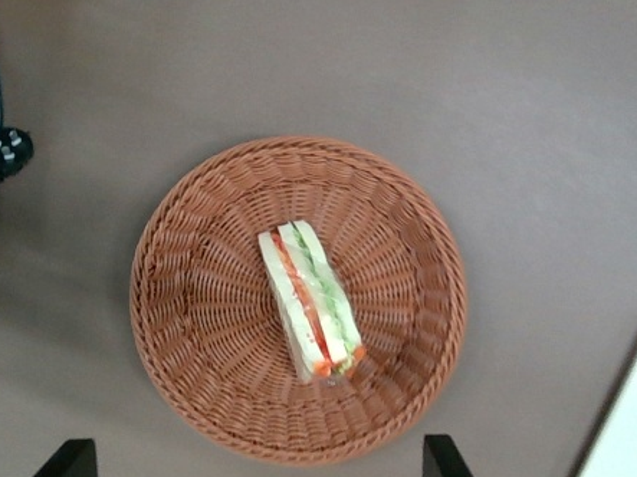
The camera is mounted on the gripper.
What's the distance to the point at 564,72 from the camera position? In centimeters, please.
50.0
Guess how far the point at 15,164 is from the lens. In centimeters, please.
51.2
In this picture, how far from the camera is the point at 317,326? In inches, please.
16.7
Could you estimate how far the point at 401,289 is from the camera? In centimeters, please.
51.7
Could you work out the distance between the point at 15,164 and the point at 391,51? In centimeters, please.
35.5
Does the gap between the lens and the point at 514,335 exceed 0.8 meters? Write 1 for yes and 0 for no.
0
